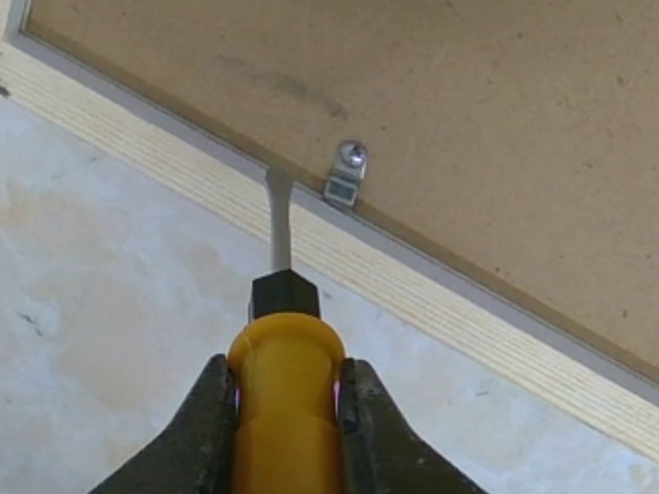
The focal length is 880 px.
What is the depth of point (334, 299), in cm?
24.7
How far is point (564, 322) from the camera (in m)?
0.22
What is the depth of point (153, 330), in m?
0.28
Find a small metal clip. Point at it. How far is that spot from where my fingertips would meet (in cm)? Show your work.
Where the fingertips would meet: at (295, 382), depth ≈ 14.9 cm
Small metal clip: at (348, 157), depth ≈ 21.8 cm
Ahead = object depth - fingertip depth = 21.8 - 14.9 = 6.9 cm
Right of the fingertips ≈ 1.3 cm
Down from the fingertips ≈ -4.7 cm
Straight-line distance = sqrt(ahead^2 + right^2 + down^2) = sqrt(6.9^2 + 1.3^2 + (-4.7)^2) = 8.4 cm
